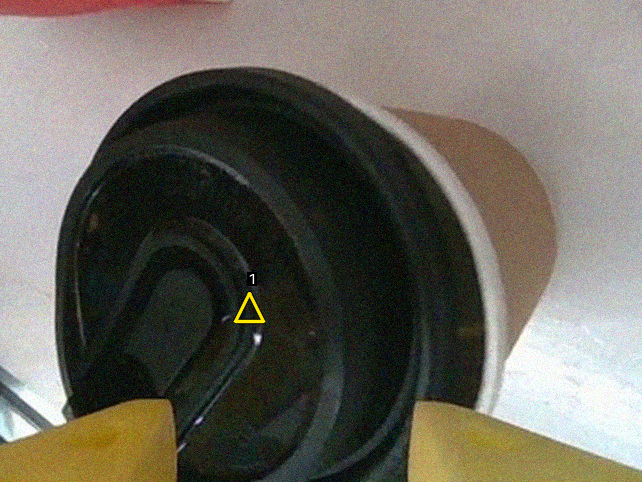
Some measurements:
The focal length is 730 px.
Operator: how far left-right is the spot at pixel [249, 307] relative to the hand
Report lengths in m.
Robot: Left 0.007 m
